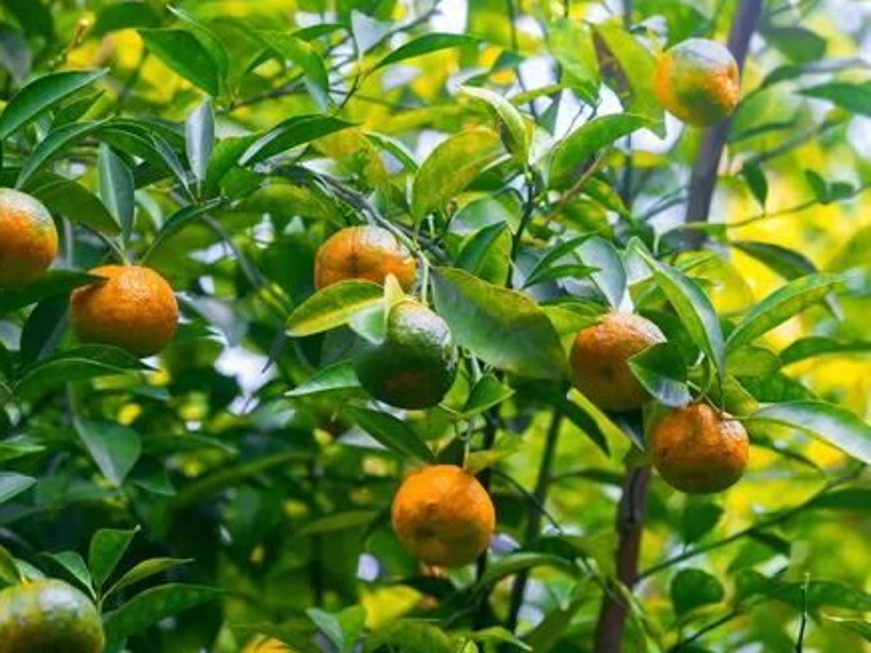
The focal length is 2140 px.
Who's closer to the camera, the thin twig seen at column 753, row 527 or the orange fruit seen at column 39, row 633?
The orange fruit.

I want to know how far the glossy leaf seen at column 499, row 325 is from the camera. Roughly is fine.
About 95 cm.

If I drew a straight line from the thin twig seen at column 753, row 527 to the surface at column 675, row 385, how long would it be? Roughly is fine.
About 32 cm.

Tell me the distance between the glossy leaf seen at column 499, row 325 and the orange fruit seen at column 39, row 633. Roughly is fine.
About 24 cm.

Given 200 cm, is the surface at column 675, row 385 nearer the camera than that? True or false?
True.

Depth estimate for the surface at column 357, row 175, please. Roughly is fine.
About 107 cm.

